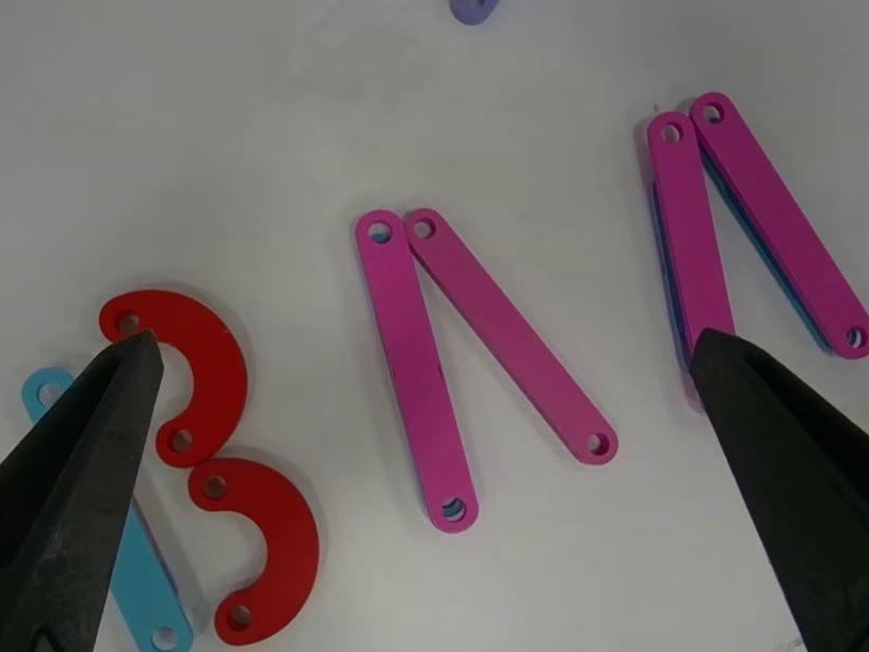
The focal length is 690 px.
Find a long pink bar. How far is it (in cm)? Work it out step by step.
Location: (804, 263)
Edge pixels: (699, 98), (863, 355)
Apparent size = sqrt((863 - 699)^2 + (355 - 98)^2) = 305 px
Real size: about 12.9 cm
Depth = focal length * real size / apparent size = 690 * 12.9 / 305 = 29.2 cm
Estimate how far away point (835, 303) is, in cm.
28.8
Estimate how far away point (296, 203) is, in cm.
28.2
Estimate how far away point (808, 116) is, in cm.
30.4
